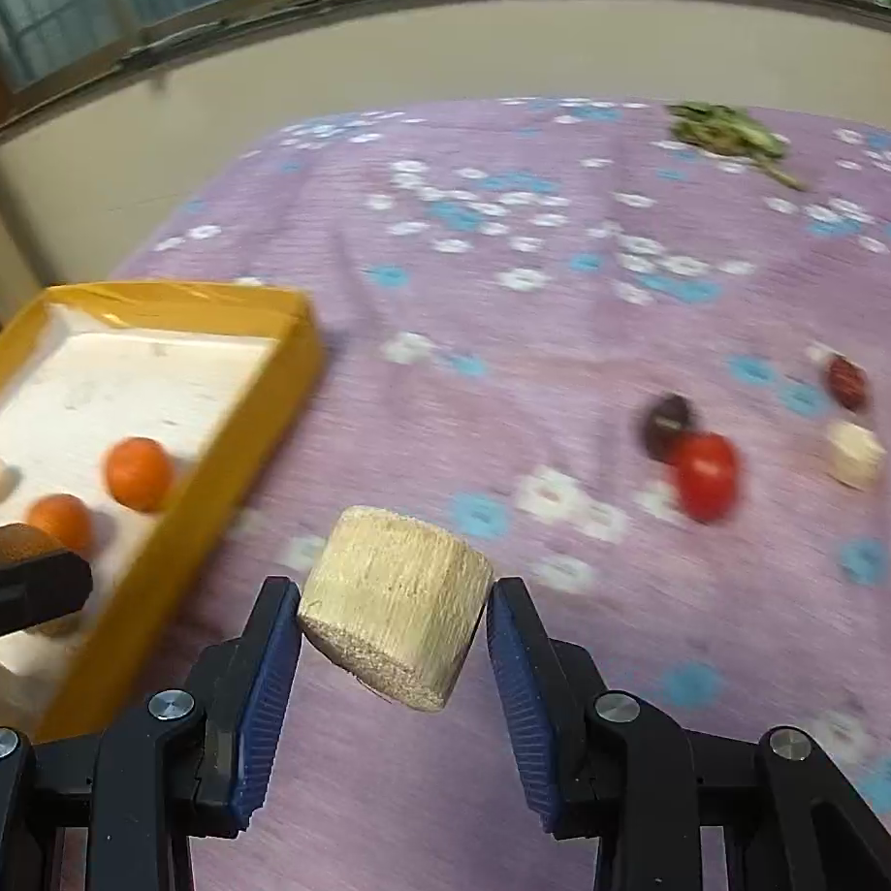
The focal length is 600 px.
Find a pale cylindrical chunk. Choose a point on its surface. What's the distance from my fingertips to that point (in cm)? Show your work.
Where the fingertips would meet: pixel (391, 602), depth ≈ 12.9 cm
Pale cylindrical chunk: pixel (394, 594), depth ≈ 10.5 cm
Forward = object depth − fingertip depth = 10.5 − 12.9 = -2.4 cm
Right of the fingertips ≈ 0.0 cm
Down from the fingertips ≈ -0.8 cm
Straight-line distance = √(forward² + right² + down²) = √((-2.4)² + 0.0² + (-0.8)²) = 2.5 cm
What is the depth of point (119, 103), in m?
1.300
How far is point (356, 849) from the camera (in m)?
0.154
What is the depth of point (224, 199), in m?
0.519
